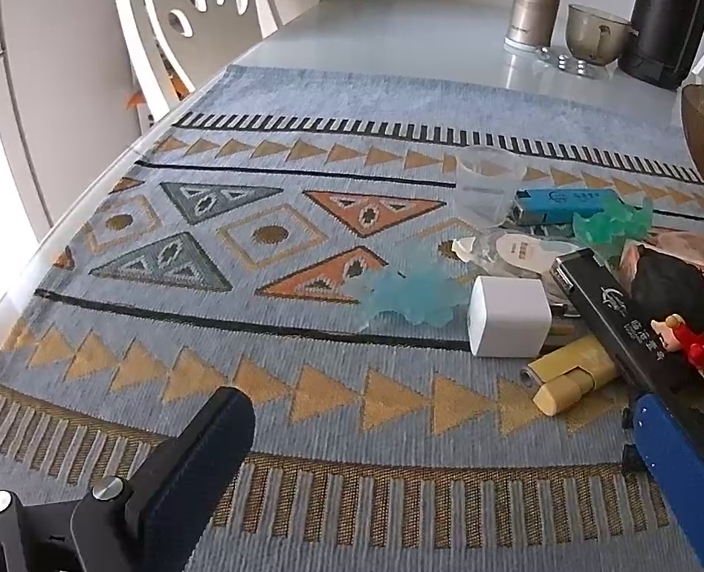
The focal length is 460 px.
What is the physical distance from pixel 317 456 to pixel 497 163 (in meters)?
0.23

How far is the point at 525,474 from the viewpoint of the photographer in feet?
0.48

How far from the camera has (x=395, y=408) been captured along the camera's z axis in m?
0.17

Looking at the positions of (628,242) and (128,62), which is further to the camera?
(128,62)

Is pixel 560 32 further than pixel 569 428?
Yes

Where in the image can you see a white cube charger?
(509, 317)

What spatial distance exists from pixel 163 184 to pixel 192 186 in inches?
0.86

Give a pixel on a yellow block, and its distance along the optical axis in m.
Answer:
[576, 377], 0.161 m

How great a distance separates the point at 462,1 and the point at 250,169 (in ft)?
2.75

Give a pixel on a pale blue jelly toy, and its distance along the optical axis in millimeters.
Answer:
[405,295], 210 millimeters

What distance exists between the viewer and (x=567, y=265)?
0.606 feet

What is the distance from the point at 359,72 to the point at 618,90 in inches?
13.24

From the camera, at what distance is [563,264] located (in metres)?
0.18

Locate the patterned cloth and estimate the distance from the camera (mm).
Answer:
[312, 515], 138 mm

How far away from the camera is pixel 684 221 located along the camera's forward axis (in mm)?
261

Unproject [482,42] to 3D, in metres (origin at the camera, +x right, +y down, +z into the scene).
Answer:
(0.177, -0.351, 0.571)

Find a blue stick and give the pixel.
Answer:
(565, 202)

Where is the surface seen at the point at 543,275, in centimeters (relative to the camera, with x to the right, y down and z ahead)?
(8.8, -0.4, 20.0)

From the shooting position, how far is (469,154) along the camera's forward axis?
30.4cm

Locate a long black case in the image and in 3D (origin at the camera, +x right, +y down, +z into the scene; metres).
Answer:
[624, 332], at (0.110, 0.021, 0.161)

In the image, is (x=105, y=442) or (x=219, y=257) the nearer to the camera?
(x=105, y=442)

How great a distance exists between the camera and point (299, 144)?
1.033ft

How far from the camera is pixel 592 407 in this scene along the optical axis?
0.534ft
